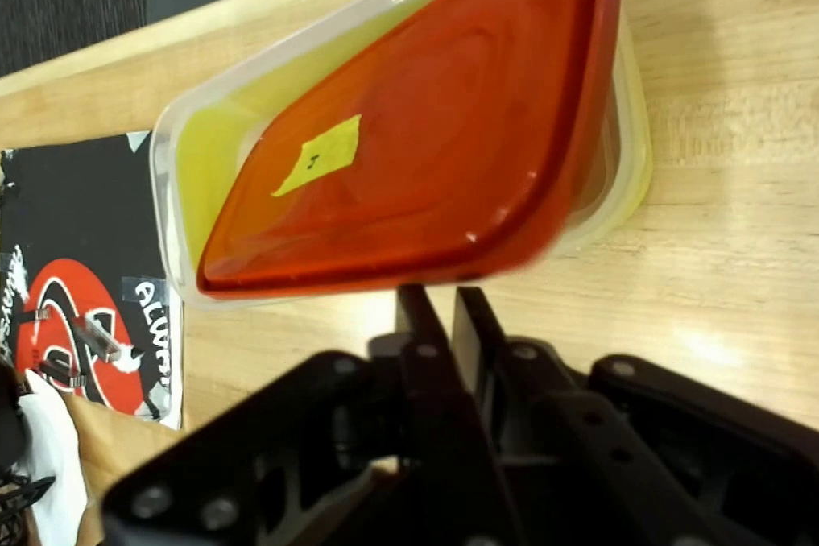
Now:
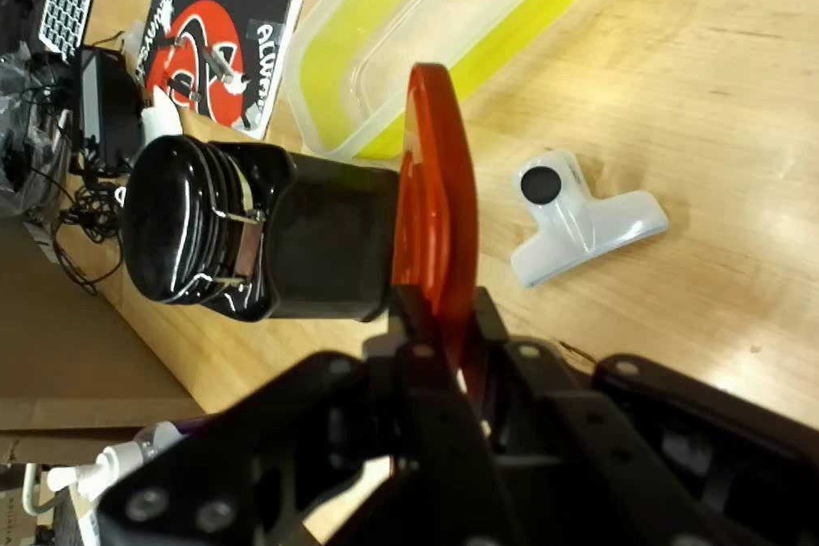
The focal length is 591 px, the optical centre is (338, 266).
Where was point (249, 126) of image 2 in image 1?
[158, 413]
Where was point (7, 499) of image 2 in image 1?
out of view
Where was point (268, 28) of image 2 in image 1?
[148, 286]
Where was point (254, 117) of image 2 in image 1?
[162, 401]
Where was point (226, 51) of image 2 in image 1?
[103, 319]
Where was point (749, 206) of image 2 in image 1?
out of view
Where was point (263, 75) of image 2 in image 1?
[159, 345]
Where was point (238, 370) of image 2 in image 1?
out of view
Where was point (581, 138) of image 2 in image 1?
hidden
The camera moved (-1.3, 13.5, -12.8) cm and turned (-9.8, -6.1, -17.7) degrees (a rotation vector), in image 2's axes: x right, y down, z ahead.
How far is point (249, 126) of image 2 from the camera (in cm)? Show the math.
Match in image 1: (158, 413)
Lens distortion: small
Corrected for the turn = (158, 413) rotated by (9.8, 6.1, 17.7) degrees = (208, 259)
Disparity in y = 259 - 126 = 133 px
Pixels from centre = 259 - 266 = -7 px
Depth = (focal length · move down - pixels from centre · move ahead) / disparity = (591 · 13.5 - (-7) · (-12.8)) / 133 = (7978.5 - 89.6) / 133 = 7888.9 / 133 = 59.3 cm
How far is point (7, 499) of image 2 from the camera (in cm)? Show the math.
Match in image 1: out of view, so can't triangulate
Depth by eye ≈ 326.0 cm
